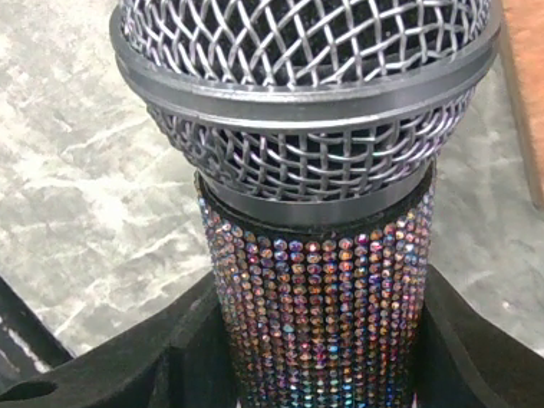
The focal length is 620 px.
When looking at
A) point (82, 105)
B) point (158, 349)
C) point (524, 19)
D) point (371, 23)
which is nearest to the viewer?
point (371, 23)

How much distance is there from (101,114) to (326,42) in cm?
16.0

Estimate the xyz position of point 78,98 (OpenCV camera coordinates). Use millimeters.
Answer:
(-63, -35, 213)

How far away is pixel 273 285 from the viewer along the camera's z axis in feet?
0.307

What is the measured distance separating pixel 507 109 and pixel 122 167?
0.434 ft

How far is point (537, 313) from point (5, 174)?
197 millimetres

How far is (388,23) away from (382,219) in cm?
2.9

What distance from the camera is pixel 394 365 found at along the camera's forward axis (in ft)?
0.349

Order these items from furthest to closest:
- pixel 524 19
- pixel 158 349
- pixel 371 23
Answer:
pixel 524 19 > pixel 158 349 > pixel 371 23

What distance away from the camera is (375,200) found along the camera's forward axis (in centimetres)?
8.4

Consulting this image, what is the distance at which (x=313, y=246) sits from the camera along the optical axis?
0.087 metres

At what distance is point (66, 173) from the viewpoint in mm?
222

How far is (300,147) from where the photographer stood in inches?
2.89

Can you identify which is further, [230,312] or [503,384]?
[230,312]

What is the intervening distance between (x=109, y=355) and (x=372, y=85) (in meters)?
0.053

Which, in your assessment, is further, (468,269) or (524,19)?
(468,269)

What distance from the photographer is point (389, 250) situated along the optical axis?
0.090m

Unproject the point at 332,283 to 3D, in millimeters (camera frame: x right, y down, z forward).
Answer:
(9, 12, 91)

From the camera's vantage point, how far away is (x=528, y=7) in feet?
0.590

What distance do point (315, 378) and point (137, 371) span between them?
0.107ft

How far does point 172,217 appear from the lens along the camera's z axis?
8.83 inches

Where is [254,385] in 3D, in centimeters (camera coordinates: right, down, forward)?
(-0.3, 3.2, 11.2)

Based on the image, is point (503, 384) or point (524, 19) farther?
point (524, 19)
